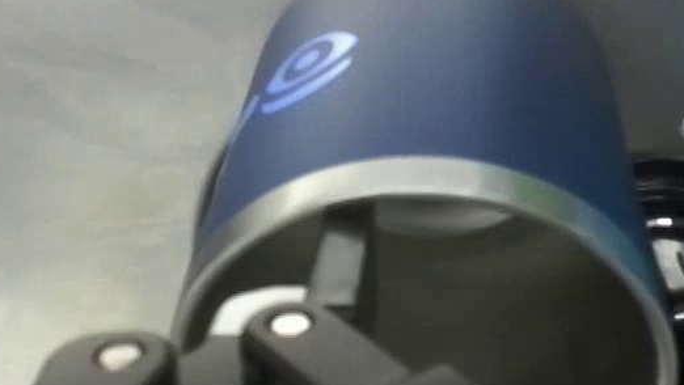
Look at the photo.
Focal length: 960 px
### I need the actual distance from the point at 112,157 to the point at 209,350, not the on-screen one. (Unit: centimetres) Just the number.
14.5

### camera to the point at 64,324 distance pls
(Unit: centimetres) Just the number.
27.7

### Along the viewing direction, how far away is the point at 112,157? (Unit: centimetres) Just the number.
25.8

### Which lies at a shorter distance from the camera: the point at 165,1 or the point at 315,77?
point at 315,77

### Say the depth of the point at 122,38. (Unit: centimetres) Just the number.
24.6

